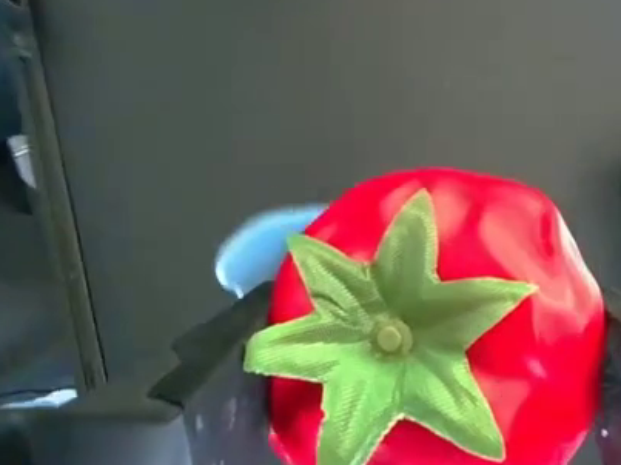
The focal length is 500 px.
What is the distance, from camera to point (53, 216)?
1.162ft

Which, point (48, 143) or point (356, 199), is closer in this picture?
point (356, 199)

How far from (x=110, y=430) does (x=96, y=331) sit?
12.61 inches

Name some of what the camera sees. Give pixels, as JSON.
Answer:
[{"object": "blue-grey basket", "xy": [256, 250]}]

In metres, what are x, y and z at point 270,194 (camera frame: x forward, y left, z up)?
(0.323, 0.024, 0.024)

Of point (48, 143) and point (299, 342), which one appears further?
point (48, 143)

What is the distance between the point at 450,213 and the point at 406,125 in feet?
0.77

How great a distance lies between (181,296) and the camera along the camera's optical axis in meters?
0.33

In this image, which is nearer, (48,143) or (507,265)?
(507,265)

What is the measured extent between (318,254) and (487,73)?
261 millimetres

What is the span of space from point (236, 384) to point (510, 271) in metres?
0.05

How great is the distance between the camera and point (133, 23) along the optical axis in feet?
1.15

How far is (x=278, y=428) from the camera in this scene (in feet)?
0.29

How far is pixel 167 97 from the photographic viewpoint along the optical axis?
34.2cm

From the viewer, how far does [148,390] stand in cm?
6.7

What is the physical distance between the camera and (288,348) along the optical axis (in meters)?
0.08

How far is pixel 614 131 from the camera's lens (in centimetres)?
27.9

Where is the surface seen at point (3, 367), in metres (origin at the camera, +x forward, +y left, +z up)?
(0.408, 0.226, -0.100)
